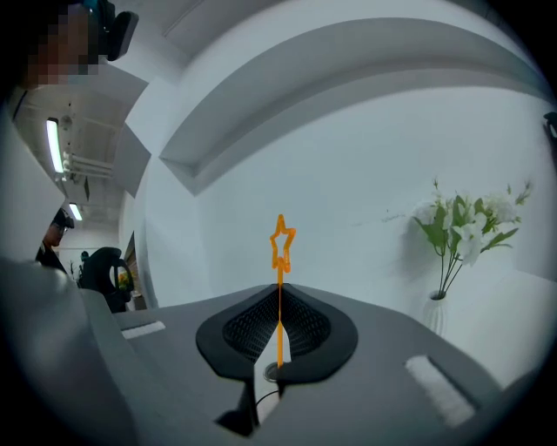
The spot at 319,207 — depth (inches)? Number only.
10.9
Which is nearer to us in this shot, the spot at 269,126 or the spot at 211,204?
spot at 269,126
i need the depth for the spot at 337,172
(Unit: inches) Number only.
10.3
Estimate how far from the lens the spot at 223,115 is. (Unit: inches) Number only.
13.0
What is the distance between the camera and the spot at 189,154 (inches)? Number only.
16.9
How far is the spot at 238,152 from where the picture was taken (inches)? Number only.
15.3
